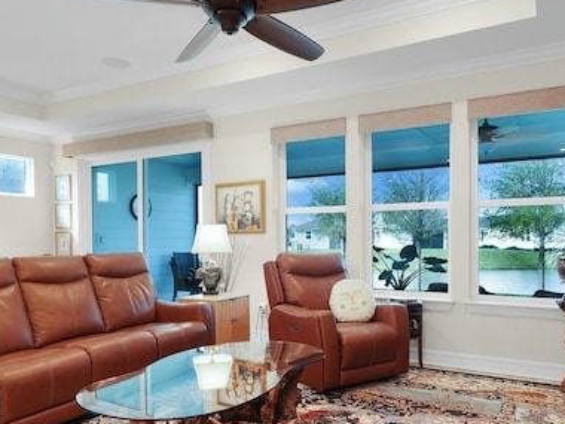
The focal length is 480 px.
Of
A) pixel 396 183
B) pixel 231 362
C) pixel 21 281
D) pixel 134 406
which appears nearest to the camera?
pixel 134 406

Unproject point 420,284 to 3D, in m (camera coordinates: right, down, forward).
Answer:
(1.26, 0.67, 4.36)

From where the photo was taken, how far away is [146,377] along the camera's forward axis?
2363mm

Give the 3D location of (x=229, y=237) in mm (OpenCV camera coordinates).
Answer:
(-576, 287, 5257)

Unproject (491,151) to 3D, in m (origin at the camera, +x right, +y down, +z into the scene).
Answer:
(1.76, -0.50, 4.12)

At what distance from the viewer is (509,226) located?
4.02 meters

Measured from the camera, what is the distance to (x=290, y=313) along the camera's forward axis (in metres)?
3.56

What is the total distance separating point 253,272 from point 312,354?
2.44m

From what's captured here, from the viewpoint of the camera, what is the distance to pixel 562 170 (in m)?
3.84

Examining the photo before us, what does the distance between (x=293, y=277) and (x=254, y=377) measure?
69.0 inches

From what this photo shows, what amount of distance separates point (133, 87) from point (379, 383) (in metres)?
3.81

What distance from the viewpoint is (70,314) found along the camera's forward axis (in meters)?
3.35

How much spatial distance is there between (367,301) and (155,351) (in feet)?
5.42

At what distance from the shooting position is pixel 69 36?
4.12 metres

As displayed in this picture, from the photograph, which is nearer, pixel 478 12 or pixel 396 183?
pixel 478 12

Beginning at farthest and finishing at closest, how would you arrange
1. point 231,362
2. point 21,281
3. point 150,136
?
point 150,136 → point 21,281 → point 231,362

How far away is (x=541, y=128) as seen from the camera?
3.96 metres

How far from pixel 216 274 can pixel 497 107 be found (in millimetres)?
2898

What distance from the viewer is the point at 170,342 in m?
3.44

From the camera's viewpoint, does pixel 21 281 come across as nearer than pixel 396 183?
Yes

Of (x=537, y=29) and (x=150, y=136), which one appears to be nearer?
(x=537, y=29)

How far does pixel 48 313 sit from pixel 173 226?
318 cm

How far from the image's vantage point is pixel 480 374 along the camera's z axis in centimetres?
380
